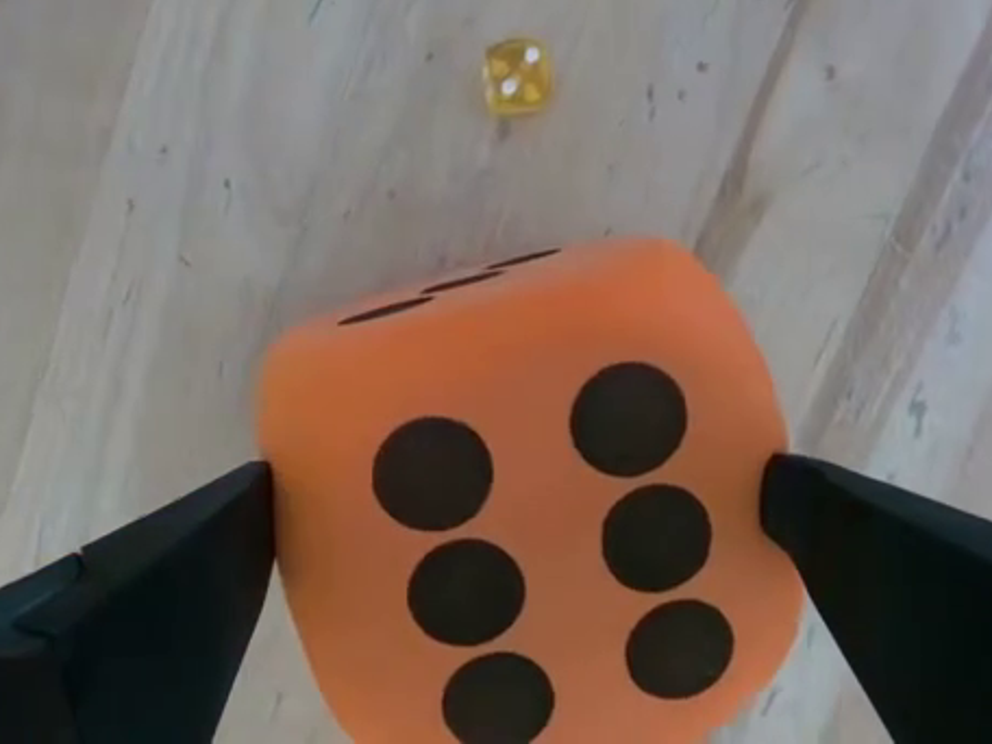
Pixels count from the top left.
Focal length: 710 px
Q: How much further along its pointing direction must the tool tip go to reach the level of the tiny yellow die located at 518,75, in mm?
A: 60 mm
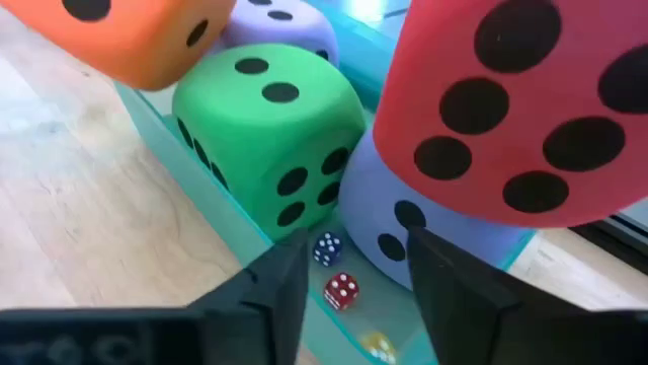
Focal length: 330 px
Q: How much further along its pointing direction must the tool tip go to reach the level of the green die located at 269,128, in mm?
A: 39 mm
